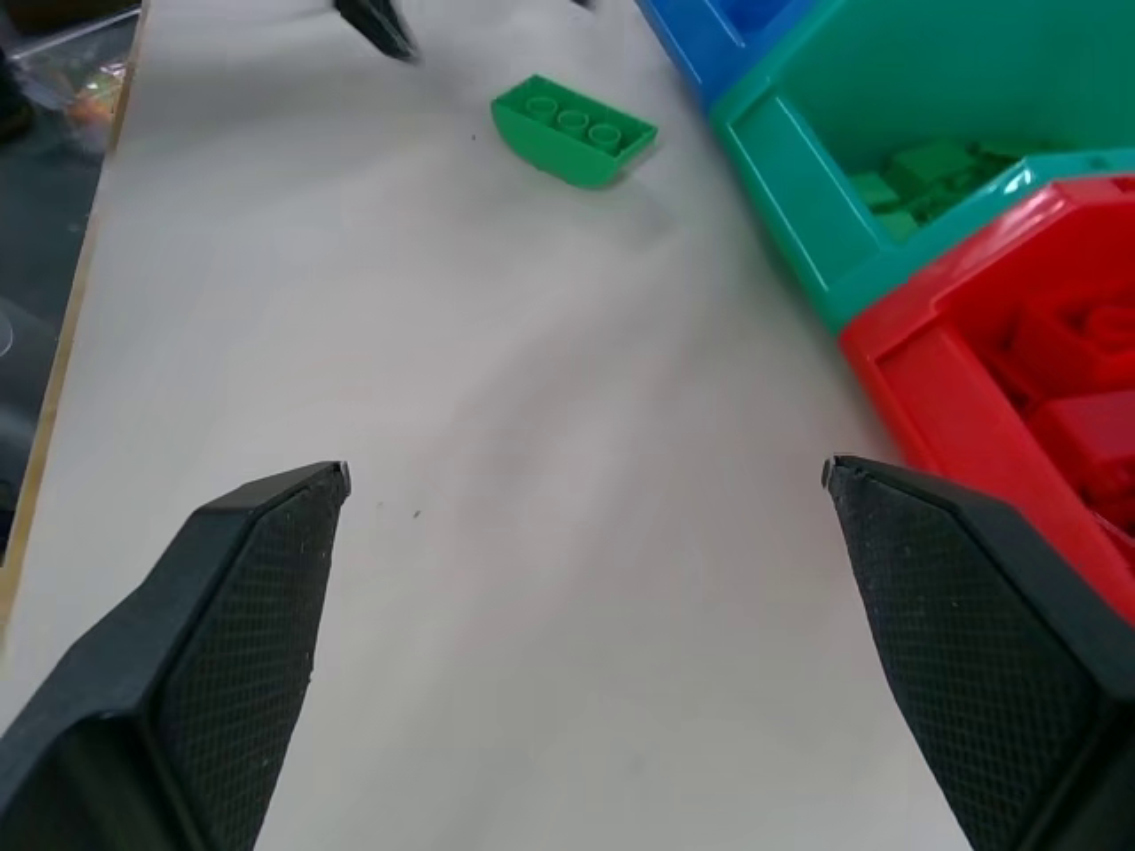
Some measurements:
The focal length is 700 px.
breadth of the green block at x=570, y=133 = 0.033 metres
